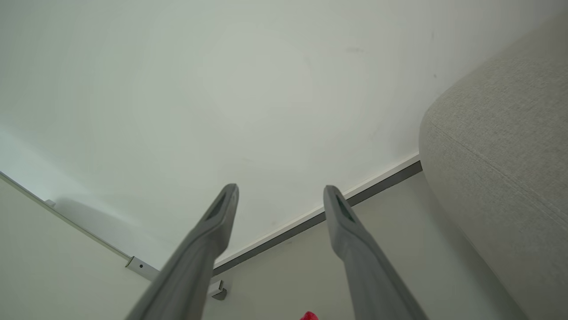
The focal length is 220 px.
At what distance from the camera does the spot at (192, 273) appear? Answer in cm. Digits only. 6.7
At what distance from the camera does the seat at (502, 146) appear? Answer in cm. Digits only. 22.8
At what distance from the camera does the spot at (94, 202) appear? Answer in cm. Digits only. 86.0
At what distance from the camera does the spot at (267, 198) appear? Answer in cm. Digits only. 79.8
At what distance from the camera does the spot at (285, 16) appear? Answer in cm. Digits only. 49.2
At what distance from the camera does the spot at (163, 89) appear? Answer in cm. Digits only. 60.0
